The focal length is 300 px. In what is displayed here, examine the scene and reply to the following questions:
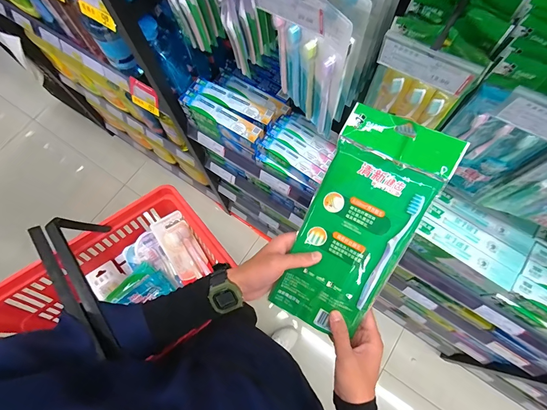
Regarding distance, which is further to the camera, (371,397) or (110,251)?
(110,251)

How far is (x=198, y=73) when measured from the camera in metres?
0.80

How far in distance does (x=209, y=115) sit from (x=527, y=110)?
0.62 m

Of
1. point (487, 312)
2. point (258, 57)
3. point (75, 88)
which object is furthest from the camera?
point (75, 88)

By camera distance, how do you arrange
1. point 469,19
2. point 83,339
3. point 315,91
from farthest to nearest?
point 315,91
point 469,19
point 83,339

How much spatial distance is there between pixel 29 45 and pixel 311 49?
1330mm

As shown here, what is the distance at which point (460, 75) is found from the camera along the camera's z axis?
12.06 inches

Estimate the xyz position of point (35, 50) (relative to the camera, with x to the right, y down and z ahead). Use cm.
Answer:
(-97.2, -63.2, 123.5)

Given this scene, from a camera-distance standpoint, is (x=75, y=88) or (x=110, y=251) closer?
(x=110, y=251)

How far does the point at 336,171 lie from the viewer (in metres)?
0.38

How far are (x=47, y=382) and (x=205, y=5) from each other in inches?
24.15

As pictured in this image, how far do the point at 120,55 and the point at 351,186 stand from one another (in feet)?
2.46

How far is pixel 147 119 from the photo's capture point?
1.10 meters

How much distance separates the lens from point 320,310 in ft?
1.33

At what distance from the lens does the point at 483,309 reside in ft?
2.23

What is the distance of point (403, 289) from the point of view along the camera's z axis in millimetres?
879

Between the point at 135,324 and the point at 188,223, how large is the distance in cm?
27.2

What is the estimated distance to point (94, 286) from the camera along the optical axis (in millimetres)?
645

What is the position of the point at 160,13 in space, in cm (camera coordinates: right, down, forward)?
(-26.5, -45.0, 70.9)

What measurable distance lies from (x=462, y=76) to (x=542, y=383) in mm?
949

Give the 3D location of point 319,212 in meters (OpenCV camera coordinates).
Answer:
(0.060, 0.010, 0.390)

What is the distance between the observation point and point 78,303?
425mm

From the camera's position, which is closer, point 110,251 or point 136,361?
point 136,361
